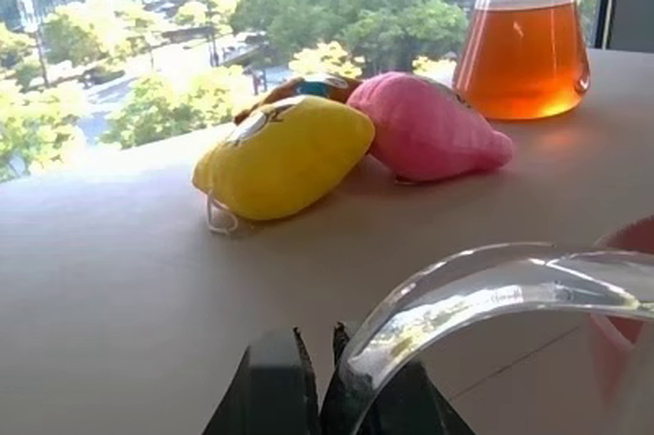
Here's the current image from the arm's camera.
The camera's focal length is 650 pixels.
> How long do you think the pink toy at pixel (424, 127) is? In mm, please. Answer in a sentence.
Tip to tip, the pink toy at pixel (424, 127) measures about 89 millimeters.
> Tell me the distance from the viewpoint to the pink toy at pixel (424, 127). In mm, please. Answer in a sentence.
The pink toy at pixel (424, 127) sits 400 millimeters from the camera.
> The pink toy at pixel (424, 127) less wide than 30 millimeters?
No.
